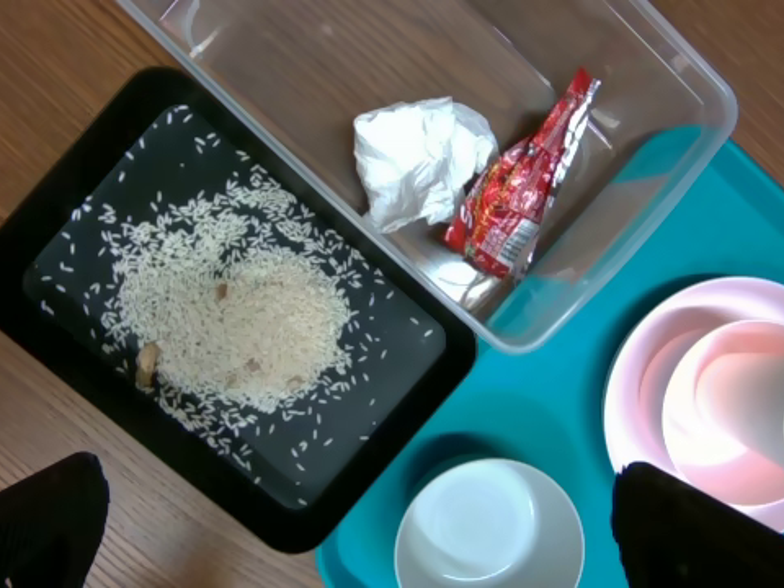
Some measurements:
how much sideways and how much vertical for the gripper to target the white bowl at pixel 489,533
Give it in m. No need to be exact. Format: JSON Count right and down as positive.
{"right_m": 0.09, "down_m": 0.24}
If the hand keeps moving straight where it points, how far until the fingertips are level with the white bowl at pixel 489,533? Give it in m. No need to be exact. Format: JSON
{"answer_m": 0.19}
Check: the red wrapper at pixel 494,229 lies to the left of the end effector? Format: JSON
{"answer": false}
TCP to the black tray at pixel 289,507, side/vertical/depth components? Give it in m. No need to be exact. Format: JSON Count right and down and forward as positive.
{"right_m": -0.05, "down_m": 0.22, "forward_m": 0.19}
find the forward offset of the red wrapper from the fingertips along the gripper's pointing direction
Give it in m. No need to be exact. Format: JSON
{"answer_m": 0.26}
